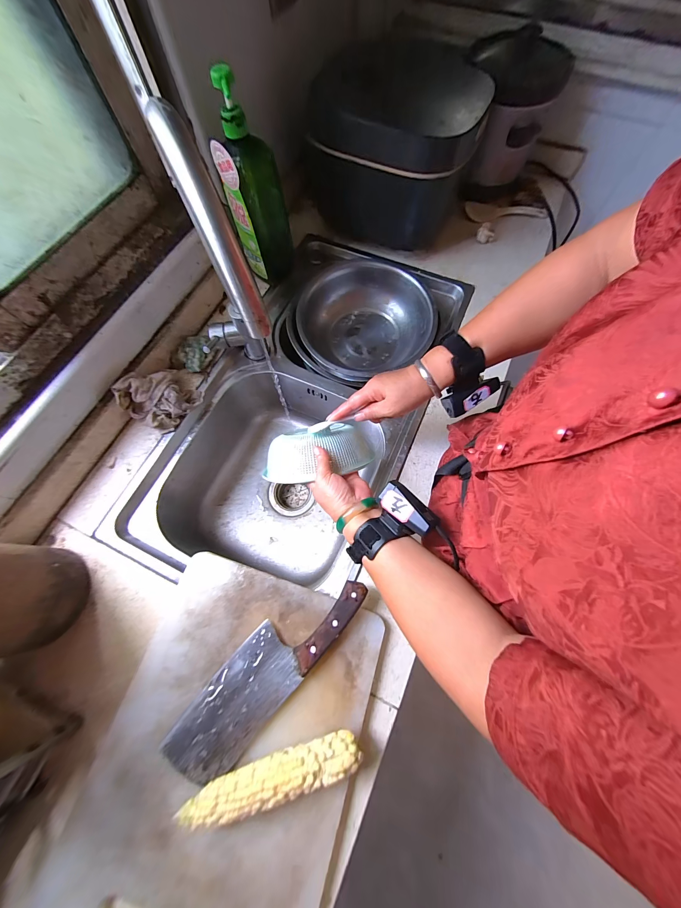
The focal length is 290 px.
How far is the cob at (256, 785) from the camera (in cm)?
33.3
